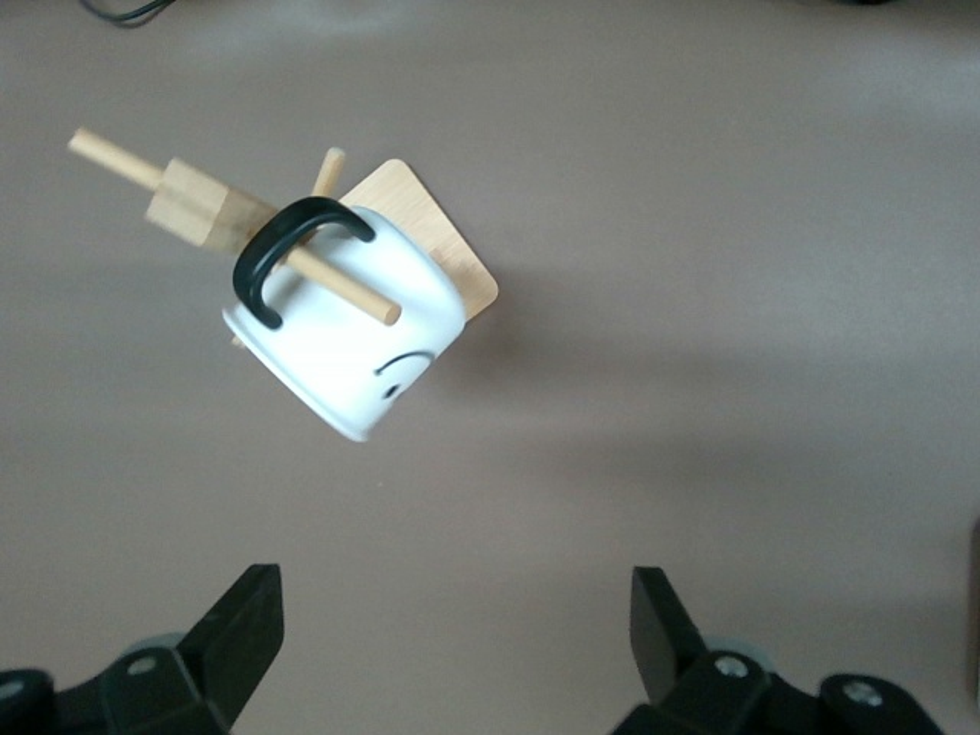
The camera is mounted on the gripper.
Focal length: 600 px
how far to strafe and how far to raise or lower to aim at the white smiley cup at pixel (348,363)
(1) left: 2.2in, up: 2.3in (2) right: 2.2in, down: 2.3in (3) right: 2.2in, up: 2.3in (4) left: 2.2in, down: 2.3in
(1) left: 2.2in, up: 2.3in
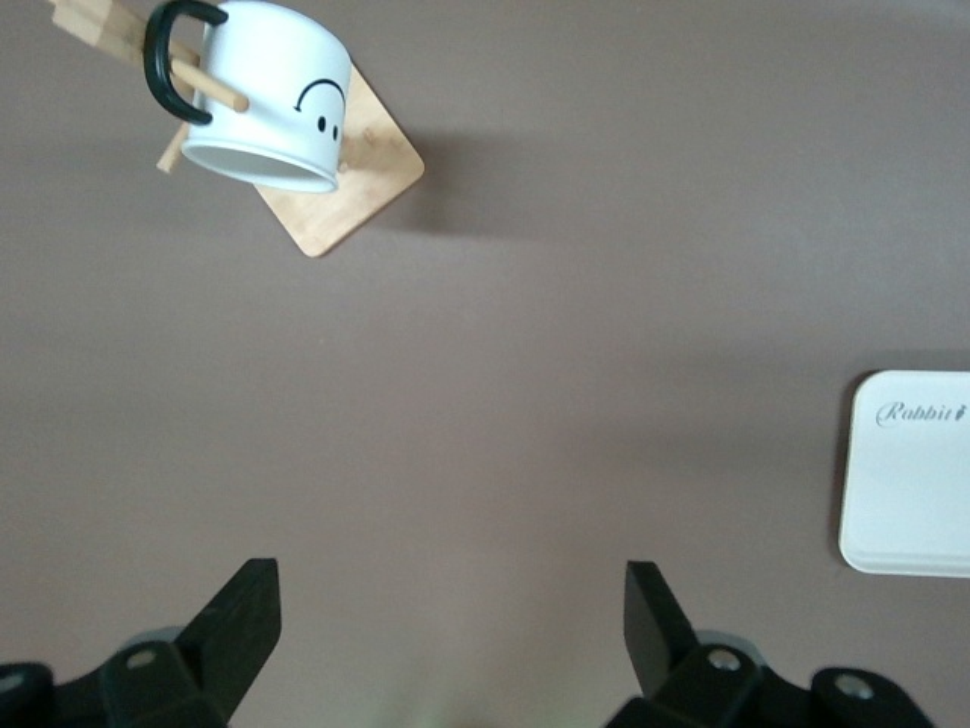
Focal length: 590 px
how far to strafe and how far to raise or lower to aim at the white smiley cup at pixel (267,52)
(1) right: 4.6in, up: 9.0in (2) left: 4.6in, down: 9.0in (3) right: 4.6in, down: 9.0in (4) left: 4.6in, up: 9.0in
(4) left: 4.6in, up: 9.0in
